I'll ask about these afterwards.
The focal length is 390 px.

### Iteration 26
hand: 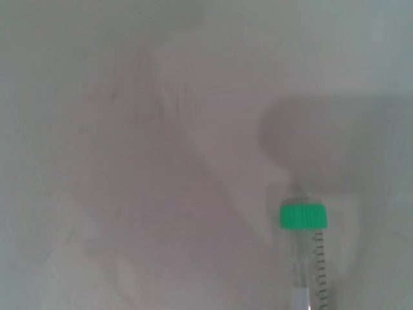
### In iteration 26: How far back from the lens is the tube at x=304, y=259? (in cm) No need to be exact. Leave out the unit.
21


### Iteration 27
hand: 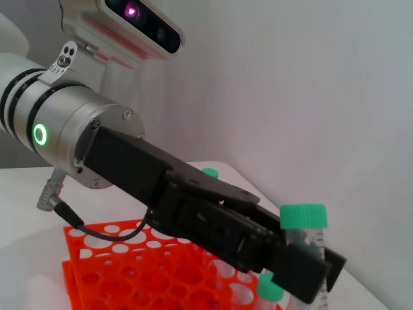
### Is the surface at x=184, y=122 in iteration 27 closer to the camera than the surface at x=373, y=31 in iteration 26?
Nope.

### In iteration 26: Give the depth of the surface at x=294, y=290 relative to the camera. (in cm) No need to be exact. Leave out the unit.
21


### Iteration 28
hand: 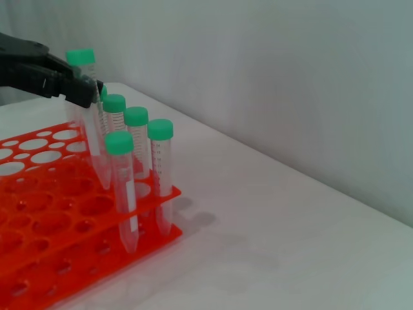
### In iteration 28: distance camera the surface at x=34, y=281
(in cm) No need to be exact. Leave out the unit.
32

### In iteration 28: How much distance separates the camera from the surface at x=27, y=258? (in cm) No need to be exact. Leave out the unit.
29

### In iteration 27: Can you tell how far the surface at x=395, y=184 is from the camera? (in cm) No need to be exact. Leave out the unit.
49

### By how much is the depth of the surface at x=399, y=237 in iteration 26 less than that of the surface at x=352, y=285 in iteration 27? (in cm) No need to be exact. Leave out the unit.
31

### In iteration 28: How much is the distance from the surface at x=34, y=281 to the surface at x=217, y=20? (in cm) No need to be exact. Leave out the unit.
39

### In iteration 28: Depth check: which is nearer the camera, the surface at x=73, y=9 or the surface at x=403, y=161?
surface at x=403, y=161

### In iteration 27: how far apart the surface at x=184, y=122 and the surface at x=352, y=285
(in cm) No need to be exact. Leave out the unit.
56

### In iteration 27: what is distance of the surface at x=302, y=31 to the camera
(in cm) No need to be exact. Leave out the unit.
62

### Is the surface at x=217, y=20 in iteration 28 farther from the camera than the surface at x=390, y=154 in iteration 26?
Yep.

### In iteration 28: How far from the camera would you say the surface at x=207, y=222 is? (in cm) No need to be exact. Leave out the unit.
41

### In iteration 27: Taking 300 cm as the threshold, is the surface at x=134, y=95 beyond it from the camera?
Nope.

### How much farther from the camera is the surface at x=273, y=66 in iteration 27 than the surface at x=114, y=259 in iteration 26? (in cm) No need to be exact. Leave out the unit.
48

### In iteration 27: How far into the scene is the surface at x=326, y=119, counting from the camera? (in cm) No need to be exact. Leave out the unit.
58

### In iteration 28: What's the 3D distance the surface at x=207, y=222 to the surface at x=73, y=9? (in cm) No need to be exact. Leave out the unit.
63

